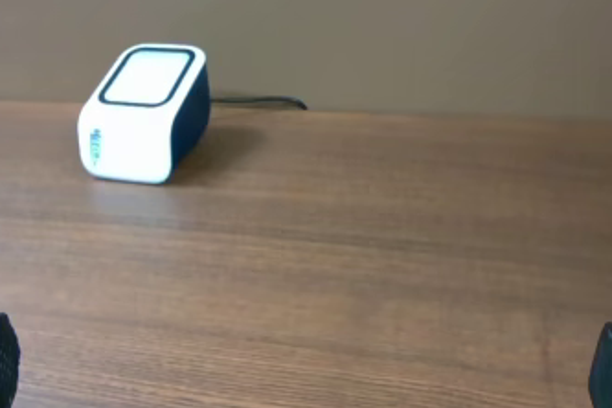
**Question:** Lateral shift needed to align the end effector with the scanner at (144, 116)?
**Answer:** 137 millimetres left

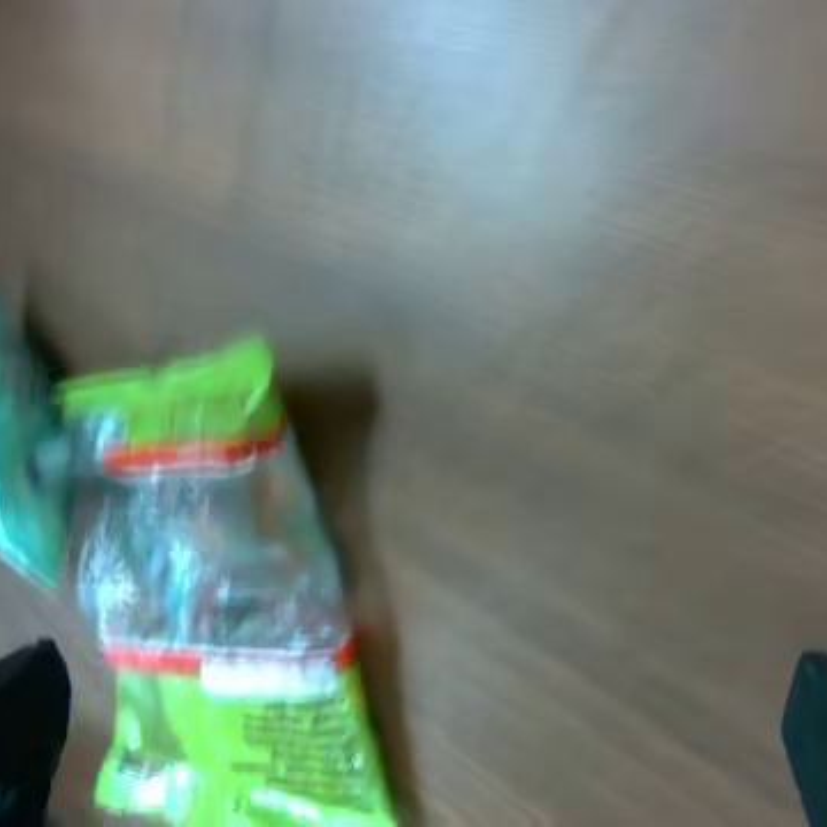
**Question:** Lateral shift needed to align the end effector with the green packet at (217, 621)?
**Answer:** 69 millimetres left

